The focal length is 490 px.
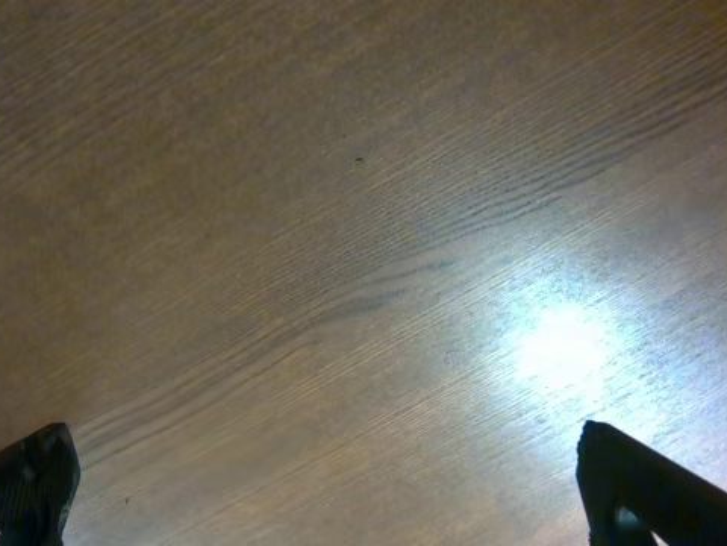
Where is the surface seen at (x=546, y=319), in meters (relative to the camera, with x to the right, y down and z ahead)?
(0.117, 0.030, 0.332)

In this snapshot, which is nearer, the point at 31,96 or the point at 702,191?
the point at 31,96

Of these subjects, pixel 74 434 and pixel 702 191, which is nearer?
pixel 74 434

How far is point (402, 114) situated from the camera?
11.14 inches

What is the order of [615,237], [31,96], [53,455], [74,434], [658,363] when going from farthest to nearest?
[658,363] → [615,237] → [74,434] → [31,96] → [53,455]

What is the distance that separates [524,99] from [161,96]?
0.676ft

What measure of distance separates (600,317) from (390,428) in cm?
15.7

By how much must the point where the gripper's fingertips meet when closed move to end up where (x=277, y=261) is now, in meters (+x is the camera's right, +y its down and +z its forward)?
(-0.042, -0.041, 0.196)

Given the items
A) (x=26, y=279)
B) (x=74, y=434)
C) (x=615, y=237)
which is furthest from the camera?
(x=615, y=237)

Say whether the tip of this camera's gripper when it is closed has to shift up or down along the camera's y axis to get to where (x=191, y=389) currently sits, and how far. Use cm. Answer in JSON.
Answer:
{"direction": "down", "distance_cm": 3.8}

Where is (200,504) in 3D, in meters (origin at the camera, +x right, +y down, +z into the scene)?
(-0.110, 0.156, 0.321)

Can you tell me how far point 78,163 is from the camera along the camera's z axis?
0.842ft

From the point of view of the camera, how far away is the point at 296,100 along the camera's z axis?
0.888 feet

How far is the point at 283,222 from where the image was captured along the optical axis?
28.6cm

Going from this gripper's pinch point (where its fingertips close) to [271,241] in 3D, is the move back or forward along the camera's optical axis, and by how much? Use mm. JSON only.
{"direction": "forward", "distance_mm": 193}

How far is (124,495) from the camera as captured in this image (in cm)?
31.0

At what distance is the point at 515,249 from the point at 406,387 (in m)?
0.112

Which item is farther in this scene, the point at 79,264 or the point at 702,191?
the point at 702,191

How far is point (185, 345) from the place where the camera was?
292 mm

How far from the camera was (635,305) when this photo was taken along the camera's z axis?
1.119ft

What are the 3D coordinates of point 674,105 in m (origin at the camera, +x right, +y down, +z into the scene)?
(0.185, -0.100, 0.311)

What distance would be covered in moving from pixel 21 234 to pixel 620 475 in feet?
0.980

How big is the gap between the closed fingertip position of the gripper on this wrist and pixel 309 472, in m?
0.257

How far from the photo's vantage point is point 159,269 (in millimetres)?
279

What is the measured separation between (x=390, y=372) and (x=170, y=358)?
13.9cm

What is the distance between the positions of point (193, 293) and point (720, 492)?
26.2 cm

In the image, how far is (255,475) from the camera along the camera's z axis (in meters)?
0.323
